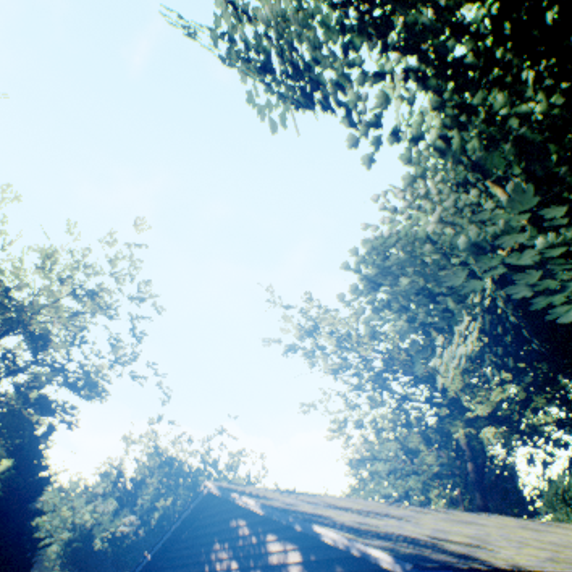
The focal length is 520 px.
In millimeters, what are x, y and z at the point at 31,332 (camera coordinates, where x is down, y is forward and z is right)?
(1885, 19524, -10198)

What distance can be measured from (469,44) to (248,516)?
33.6ft

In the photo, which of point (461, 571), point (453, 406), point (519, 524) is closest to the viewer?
point (461, 571)

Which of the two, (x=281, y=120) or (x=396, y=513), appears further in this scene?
(x=396, y=513)

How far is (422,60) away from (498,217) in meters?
4.74

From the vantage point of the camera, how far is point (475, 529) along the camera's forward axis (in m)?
12.3

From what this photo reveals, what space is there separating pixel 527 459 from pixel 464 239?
21381 mm

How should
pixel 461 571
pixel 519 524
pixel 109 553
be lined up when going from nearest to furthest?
pixel 461 571
pixel 519 524
pixel 109 553

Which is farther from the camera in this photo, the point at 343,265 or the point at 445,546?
the point at 343,265

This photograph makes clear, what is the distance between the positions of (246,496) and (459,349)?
709 cm

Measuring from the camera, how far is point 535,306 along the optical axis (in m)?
9.55

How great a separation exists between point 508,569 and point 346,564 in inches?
97.0

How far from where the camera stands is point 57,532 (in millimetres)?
66147

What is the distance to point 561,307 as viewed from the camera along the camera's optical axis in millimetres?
9124

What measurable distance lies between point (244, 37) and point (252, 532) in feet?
34.6

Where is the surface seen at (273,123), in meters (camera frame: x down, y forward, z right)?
(-3.29, 11.34, -0.34)

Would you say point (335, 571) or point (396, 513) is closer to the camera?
point (335, 571)

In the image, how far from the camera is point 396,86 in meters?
11.9

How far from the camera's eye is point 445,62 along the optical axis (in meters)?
9.95

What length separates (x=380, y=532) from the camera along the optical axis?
900cm

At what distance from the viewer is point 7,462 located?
25.3m

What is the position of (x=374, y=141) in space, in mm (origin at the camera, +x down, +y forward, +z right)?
(-2990, 11880, 1793)

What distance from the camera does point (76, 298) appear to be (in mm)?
22230
